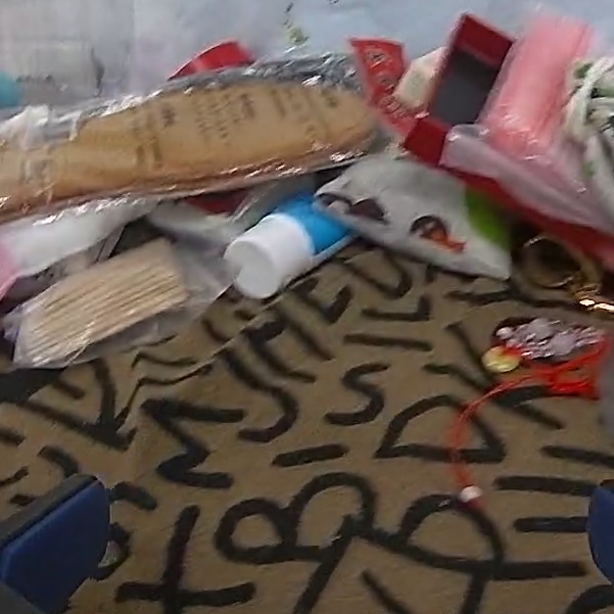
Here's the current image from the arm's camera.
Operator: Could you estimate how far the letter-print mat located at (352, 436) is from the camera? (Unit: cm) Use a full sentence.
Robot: From the viewpoint of this photo, the letter-print mat located at (352, 436) is 24.1 cm away.
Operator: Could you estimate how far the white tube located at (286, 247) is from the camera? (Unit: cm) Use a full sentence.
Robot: From the viewpoint of this photo, the white tube located at (286, 247) is 30.9 cm away.
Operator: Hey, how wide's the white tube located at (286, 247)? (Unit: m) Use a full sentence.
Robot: The true width of the white tube located at (286, 247) is 0.030 m.
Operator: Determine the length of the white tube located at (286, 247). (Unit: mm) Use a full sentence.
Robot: Along its longest axis, the white tube located at (286, 247) measures 50 mm.
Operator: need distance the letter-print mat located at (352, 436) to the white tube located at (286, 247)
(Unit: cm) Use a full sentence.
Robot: The direct distance between the letter-print mat located at (352, 436) and the white tube located at (286, 247) works out to 9.8 cm.
